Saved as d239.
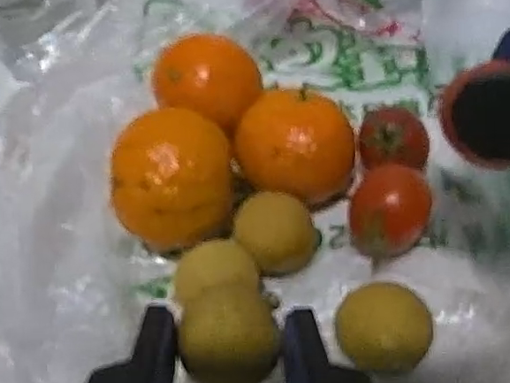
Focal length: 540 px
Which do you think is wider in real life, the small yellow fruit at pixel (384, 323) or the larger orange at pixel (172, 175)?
larger orange
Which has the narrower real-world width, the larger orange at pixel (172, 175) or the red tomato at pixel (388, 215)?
red tomato
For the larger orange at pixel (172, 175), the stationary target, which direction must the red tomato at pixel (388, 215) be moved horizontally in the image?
left
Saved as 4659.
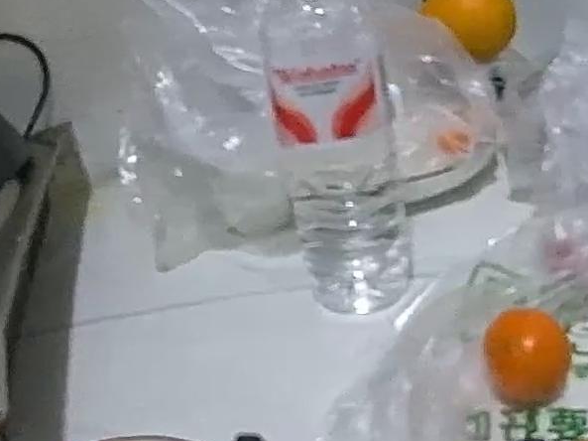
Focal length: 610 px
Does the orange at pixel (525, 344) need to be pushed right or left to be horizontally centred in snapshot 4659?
left
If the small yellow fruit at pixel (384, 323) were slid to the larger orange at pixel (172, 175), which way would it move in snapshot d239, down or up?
up
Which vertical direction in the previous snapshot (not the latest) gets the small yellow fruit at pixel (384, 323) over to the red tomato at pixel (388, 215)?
up
